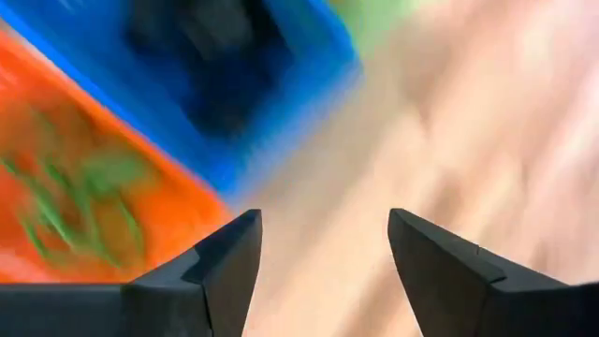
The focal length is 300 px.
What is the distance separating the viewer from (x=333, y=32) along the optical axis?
0.164 metres

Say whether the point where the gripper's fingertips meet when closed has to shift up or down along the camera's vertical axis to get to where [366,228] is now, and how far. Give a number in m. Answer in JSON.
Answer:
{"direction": "down", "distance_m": 0.028}

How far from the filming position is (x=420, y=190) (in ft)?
0.857

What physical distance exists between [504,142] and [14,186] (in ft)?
1.242

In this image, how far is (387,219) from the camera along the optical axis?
25.3 cm

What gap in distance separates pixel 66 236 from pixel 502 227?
0.352 m

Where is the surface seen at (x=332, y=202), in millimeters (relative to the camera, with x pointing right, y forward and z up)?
(25, 238, -25)

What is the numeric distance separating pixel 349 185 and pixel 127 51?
0.582 feet

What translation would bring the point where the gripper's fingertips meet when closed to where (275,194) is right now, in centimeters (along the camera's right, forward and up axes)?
(-2.9, 11.5, 0.2)

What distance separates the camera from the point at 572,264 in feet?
1.047

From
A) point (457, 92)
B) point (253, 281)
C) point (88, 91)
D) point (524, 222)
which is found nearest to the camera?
point (253, 281)

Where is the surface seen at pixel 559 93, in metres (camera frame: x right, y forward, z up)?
(0.261, 0.303, 0.079)

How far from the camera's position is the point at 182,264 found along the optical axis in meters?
0.065

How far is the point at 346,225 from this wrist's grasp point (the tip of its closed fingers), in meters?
0.138

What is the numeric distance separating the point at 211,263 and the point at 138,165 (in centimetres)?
14.9

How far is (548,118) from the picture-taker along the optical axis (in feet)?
0.987

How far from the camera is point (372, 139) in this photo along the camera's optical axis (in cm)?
24.6

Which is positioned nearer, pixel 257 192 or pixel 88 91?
pixel 88 91

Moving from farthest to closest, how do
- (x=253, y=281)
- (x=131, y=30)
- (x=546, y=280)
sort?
1. (x=131, y=30)
2. (x=253, y=281)
3. (x=546, y=280)

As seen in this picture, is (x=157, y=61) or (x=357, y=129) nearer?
(x=157, y=61)

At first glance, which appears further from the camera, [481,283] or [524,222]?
[524,222]

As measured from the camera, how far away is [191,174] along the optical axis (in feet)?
0.566

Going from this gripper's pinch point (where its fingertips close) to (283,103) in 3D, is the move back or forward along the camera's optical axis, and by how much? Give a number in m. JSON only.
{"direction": "forward", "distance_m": 0.090}

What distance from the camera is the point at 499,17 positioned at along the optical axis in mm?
278

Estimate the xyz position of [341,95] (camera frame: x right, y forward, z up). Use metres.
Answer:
(0.031, 0.236, 0.059)

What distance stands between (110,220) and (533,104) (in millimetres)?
375

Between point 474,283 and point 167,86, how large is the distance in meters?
0.192
